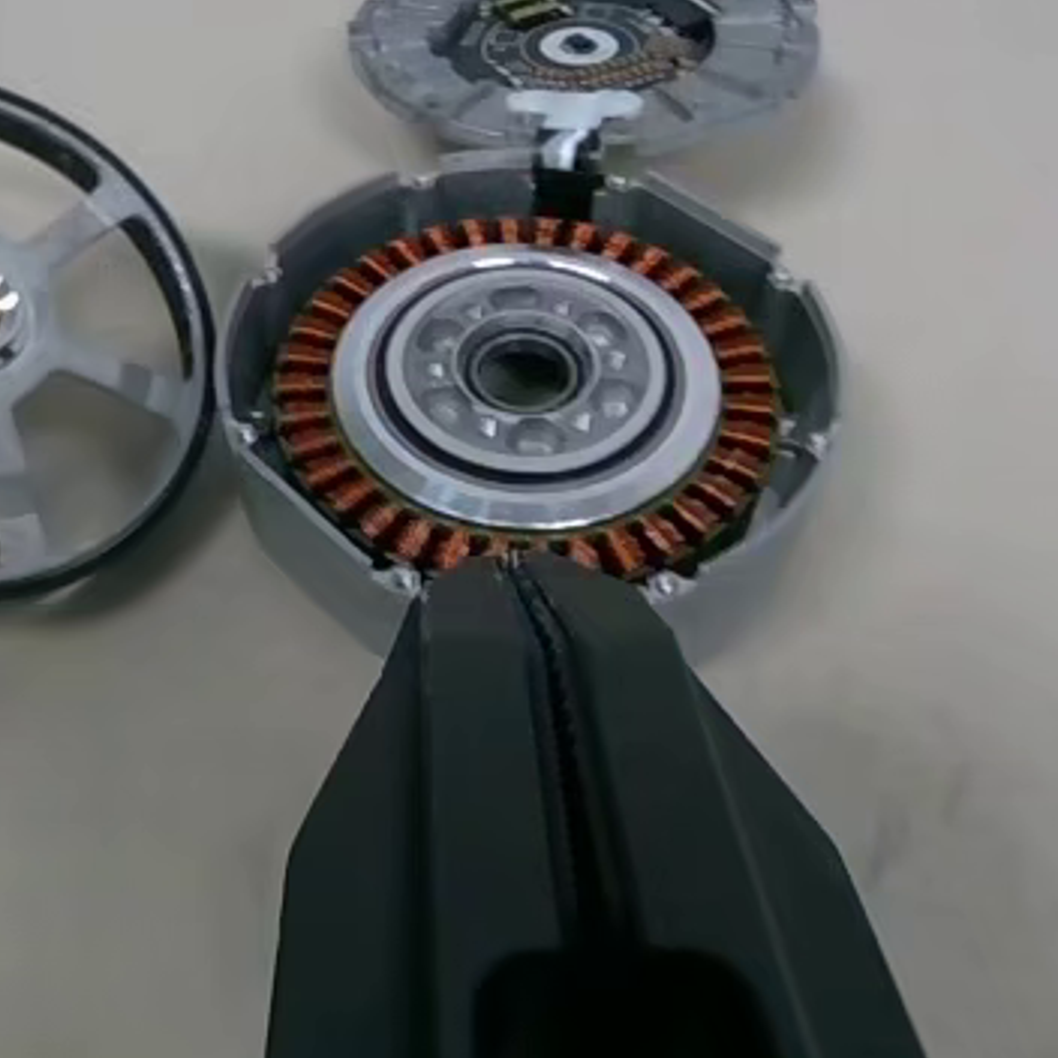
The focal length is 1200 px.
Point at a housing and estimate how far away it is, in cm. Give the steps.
Location: (527, 386)
Edge pixels: (248, 283), (813, 288)
Span in the image = sqrt((813 - 248)^2 + (288 - 283)^2) = 565 px
Physical span ≈ 8.8 cm
Distance from the camera = focal length * physical span / span in the image = 1200 * 8.8 / 565 = 18.7 cm
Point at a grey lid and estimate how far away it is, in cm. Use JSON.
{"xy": [581, 28], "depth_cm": 24.2}
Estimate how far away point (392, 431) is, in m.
0.174
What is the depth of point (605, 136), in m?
0.203
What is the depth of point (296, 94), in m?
0.263
